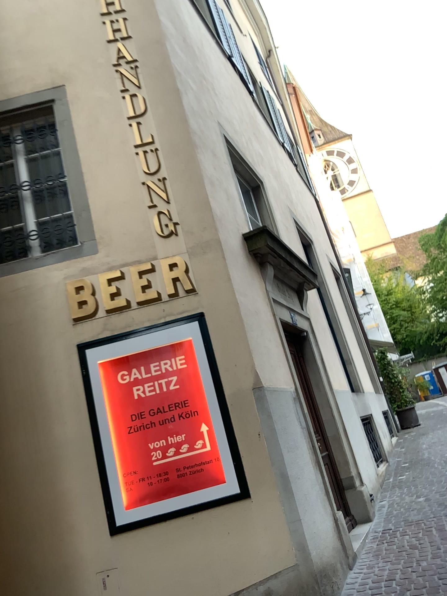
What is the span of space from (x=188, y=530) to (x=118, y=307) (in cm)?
179

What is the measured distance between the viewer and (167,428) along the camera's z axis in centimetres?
391

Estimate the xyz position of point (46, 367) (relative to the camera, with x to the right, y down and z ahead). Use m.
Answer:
(-1.42, 0.57, 3.98)

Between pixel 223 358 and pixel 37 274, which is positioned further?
pixel 37 274

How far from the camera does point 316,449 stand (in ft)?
15.7

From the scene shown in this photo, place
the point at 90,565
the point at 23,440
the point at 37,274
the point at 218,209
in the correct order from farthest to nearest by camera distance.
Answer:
the point at 218,209 → the point at 37,274 → the point at 23,440 → the point at 90,565

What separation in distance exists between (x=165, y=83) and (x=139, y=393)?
9.82ft

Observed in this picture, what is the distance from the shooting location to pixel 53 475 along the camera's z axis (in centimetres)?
375

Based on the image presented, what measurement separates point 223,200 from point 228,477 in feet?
8.46

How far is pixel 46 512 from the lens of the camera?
368cm

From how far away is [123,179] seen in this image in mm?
4453

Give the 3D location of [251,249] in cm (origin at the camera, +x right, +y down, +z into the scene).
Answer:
(27, -46, 489)

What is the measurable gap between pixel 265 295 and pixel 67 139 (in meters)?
2.36

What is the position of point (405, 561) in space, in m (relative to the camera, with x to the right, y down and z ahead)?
(1.50, 2.20, 4.16)

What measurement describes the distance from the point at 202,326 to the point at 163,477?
1.20 meters

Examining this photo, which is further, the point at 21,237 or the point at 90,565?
the point at 21,237

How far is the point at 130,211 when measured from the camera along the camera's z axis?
4367mm

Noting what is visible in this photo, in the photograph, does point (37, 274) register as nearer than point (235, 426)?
No

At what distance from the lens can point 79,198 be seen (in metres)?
4.45

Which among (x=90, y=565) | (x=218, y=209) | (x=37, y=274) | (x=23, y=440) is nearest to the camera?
(x=90, y=565)

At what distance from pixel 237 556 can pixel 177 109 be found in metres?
3.88

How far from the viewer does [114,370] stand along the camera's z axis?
13.2ft

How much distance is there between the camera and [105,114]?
4.68 m
